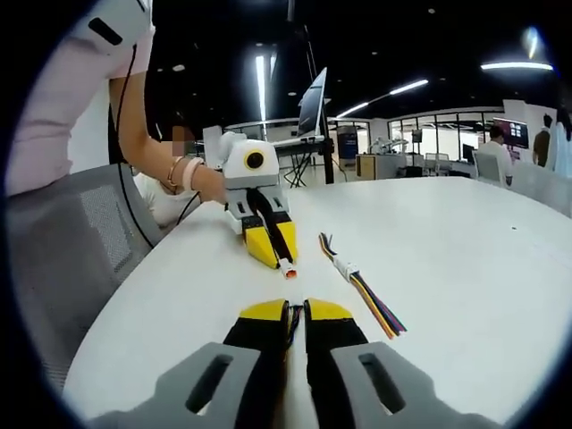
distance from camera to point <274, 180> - 26.2 cm
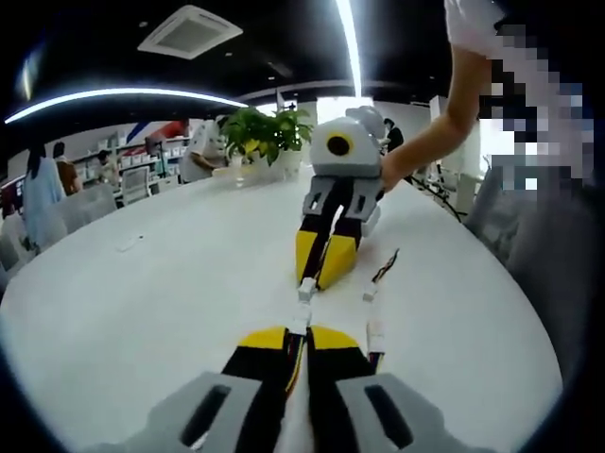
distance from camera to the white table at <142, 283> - 16.9 cm
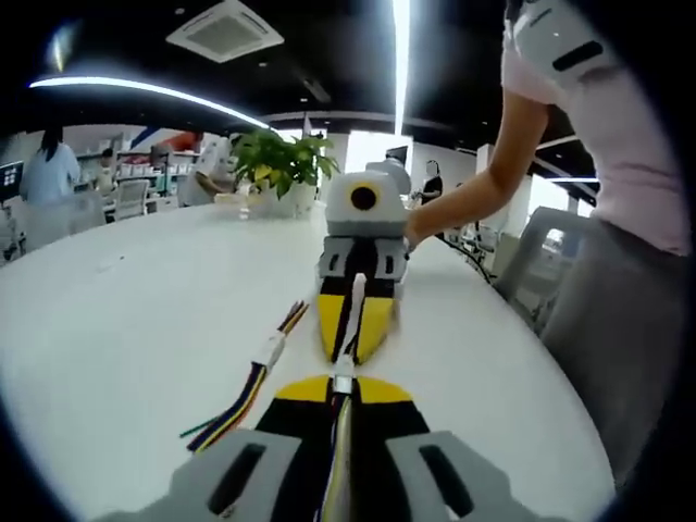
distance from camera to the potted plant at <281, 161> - 63.5 cm
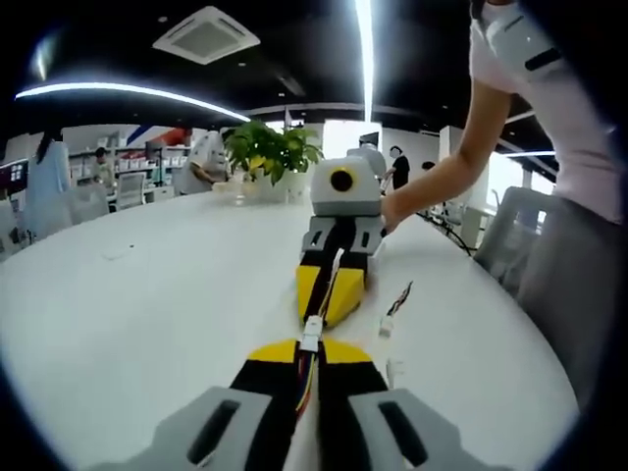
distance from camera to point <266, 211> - 57.5 cm
